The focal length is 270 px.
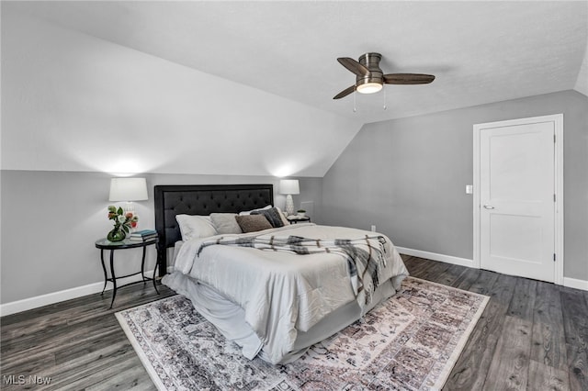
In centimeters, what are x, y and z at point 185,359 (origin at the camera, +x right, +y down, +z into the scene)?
(-80, 121, 201)

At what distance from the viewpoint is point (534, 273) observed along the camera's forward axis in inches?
144

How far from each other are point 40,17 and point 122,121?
1.05m

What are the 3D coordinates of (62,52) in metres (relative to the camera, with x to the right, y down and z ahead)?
(-1.91, -1.18, 2.25)

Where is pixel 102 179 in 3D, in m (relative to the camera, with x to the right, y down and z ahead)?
(-2.25, -0.19, 3.21)

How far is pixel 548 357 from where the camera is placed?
2.05 m

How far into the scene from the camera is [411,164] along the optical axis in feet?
15.7

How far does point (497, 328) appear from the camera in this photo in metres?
2.46

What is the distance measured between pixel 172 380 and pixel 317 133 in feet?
13.4

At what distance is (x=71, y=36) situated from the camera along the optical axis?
2.19 m

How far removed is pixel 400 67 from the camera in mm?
2814

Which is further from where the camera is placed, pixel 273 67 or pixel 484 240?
pixel 484 240

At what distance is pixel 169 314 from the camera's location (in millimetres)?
2695

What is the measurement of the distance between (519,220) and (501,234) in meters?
0.29

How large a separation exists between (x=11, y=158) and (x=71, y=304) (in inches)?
62.0

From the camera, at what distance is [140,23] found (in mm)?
2084

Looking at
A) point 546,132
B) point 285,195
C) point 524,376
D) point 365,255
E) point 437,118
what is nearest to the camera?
point 524,376

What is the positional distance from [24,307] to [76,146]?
1700 mm

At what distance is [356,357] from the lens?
6.73ft

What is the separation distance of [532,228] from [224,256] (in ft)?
13.2

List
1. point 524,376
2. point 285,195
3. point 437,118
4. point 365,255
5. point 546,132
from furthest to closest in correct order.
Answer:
point 285,195
point 437,118
point 546,132
point 365,255
point 524,376

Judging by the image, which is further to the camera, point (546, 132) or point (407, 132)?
point (407, 132)
